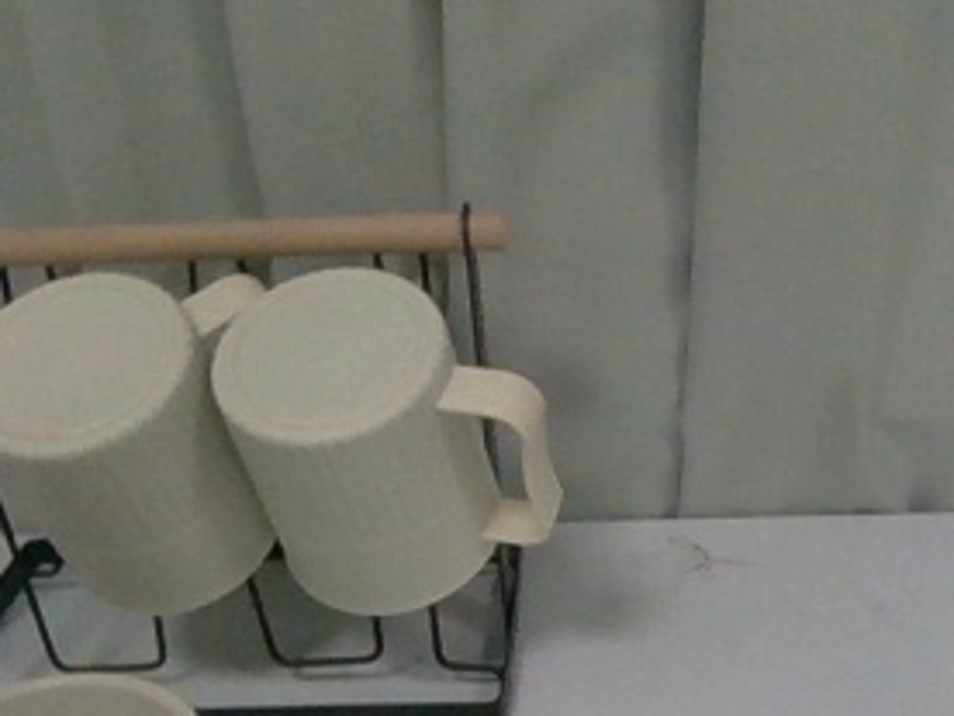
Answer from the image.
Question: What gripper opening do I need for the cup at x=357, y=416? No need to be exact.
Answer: About 0.09 meters, judging by the image.

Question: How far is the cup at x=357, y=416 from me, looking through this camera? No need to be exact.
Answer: Depth: 0.42 meters.

